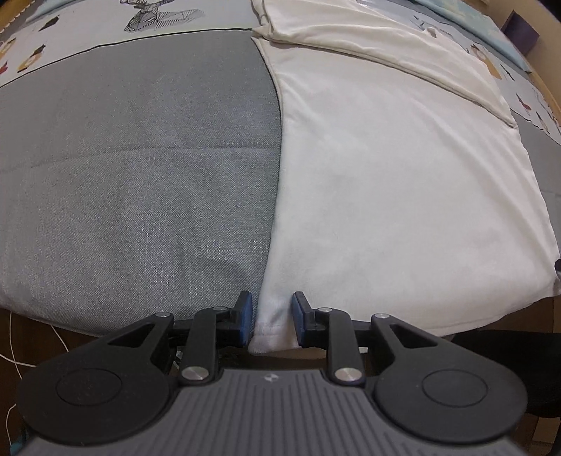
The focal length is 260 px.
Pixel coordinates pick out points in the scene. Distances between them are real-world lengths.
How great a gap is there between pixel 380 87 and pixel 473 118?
0.522 ft

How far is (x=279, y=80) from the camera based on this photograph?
0.749ft

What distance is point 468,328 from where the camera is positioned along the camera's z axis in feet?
0.584

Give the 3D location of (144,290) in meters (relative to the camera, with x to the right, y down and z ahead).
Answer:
(-0.085, 0.036, 0.155)

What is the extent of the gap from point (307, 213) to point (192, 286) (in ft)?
0.301

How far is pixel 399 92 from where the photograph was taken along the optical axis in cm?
24.3

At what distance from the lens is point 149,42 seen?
23.5 centimetres

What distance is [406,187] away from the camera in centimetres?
20.0

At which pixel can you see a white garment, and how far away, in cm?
(385, 193), 19.4 cm

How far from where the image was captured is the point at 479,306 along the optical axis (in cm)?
17.8

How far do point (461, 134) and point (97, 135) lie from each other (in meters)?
0.393

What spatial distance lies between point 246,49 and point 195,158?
0.163m

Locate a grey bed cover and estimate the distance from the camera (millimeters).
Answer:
(140, 175), 180 millimeters

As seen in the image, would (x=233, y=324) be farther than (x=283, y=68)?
No

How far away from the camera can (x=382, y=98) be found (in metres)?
0.236

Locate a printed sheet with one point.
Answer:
(87, 27)

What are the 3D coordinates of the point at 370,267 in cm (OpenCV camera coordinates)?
(6.7, 2.2, 17.4)

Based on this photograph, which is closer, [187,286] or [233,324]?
[233,324]

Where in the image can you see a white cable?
[13, 350]

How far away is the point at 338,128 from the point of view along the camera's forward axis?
0.214m

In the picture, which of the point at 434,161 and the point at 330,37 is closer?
the point at 434,161
